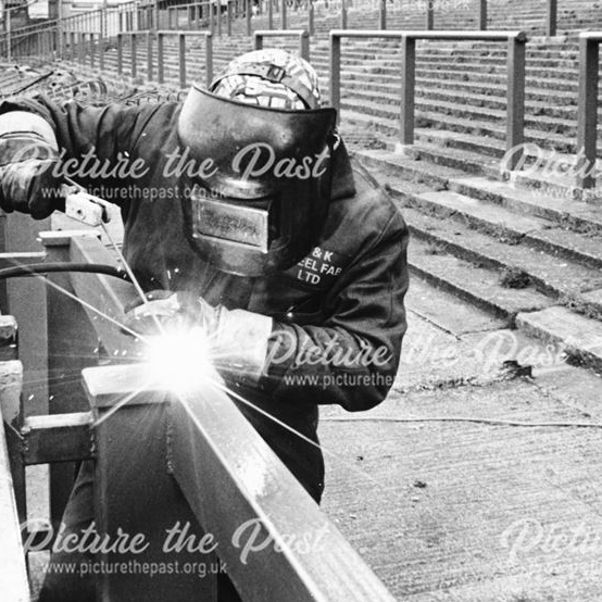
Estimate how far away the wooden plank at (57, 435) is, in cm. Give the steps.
Edge pixels: (21, 436), (94, 436)
True size: about 12.4 cm
Size in the image = 94 - 21 = 73 px
Focal length: about 1140 px
Depth = focal length * true size / size in the image = 1140 * 12.4 / 73 = 193.6 cm
